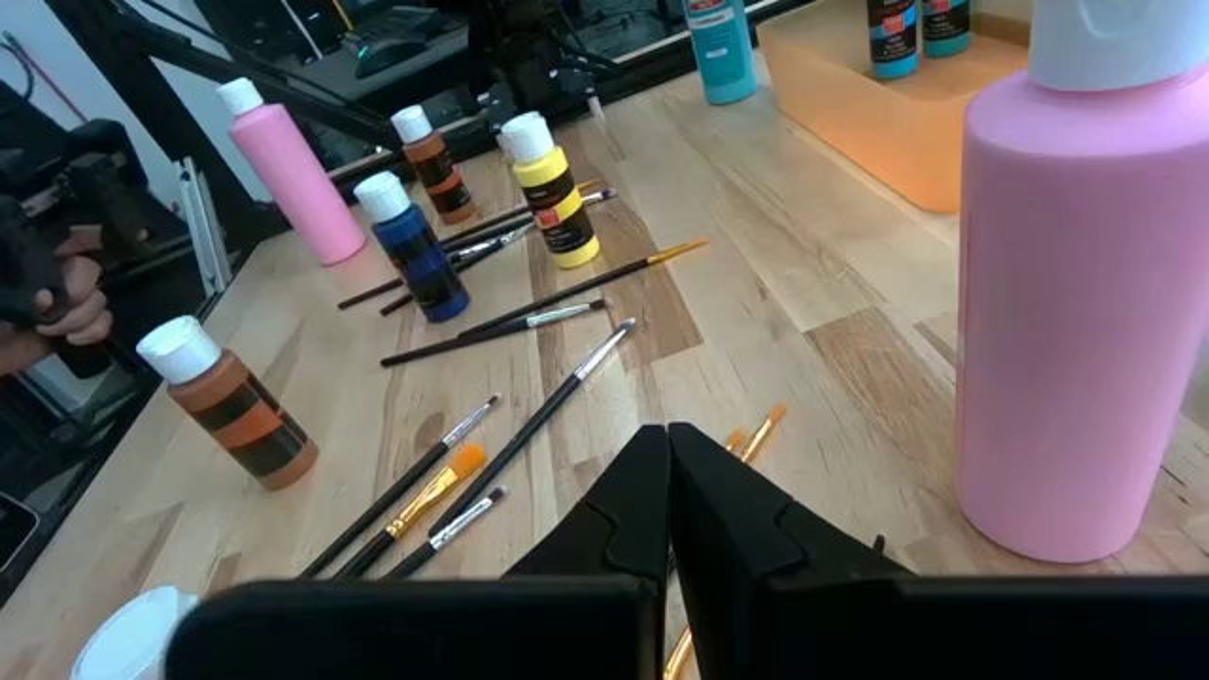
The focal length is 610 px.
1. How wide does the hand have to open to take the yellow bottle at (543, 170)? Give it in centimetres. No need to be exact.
I'd say 3 cm.
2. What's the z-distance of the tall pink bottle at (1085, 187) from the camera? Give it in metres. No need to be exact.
Estimated at 0.12 m.
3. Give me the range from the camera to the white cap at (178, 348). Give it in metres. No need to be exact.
I'd estimate 0.28 m.
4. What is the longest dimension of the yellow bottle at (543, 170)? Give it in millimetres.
Best guess, 100 mm.
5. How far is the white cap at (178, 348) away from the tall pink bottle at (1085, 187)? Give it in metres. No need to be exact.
About 0.34 m, straight-line.
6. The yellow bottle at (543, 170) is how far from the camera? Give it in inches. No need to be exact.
Depth: 15 in.
